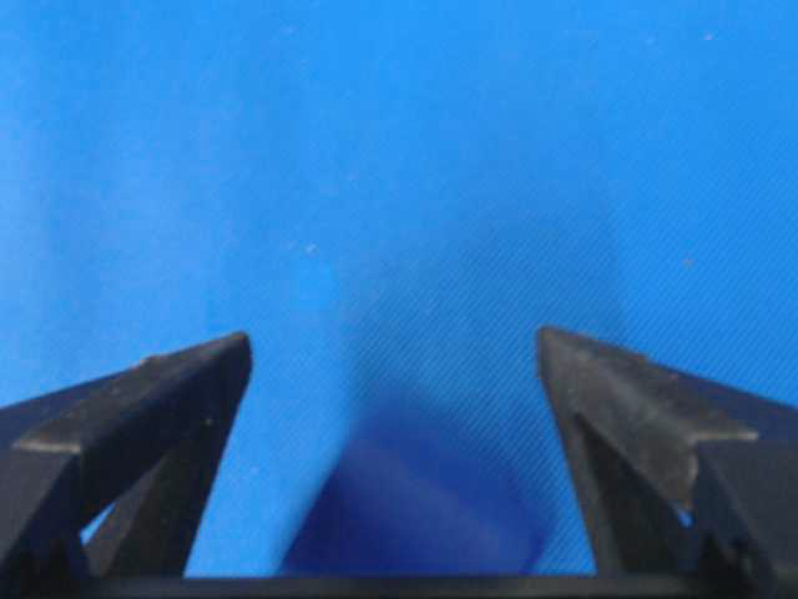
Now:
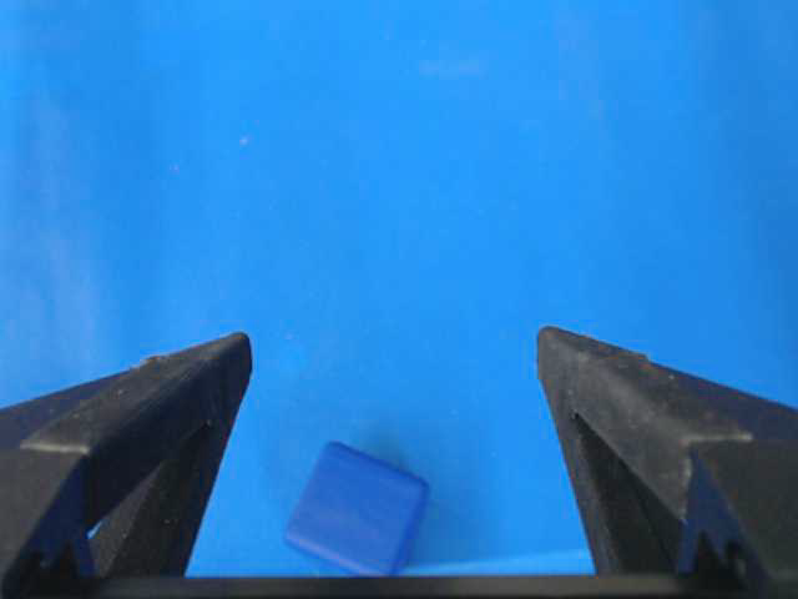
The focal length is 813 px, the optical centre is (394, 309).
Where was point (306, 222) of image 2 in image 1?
[350, 69]
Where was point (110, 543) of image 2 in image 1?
on the gripper
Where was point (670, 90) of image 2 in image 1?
out of view
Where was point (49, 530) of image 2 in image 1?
on the gripper
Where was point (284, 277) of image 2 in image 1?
[311, 160]
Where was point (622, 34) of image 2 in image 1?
out of view
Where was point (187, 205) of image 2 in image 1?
[164, 39]
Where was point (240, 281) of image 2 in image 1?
[239, 164]
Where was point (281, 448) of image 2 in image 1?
[292, 443]
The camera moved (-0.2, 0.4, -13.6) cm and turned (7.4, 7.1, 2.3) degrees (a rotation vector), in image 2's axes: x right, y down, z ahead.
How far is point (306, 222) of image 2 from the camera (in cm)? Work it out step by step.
Match in image 1: (350, 69)
Lens distortion: small
With the camera's turn undone = (350, 69) rotated by (-7.4, -7.1, -2.3) degrees = (243, 181)
Parallax in x = 243 - 306 = -63 px
Pixels from centre = 243 - 394 = -151 px
Depth = (focal length * move right - pixels from centre * move ahead) / parallax = (813 * (-0.2) - (-151) * (-13.6)) / (-63) = (-162.6 - 2053.6) / (-63) = -2216.2 / (-63) = 35.2 cm
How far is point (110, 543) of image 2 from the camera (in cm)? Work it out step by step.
Match in image 1: it moves with the camera, so can't triangulate
Depth: about 11.8 cm
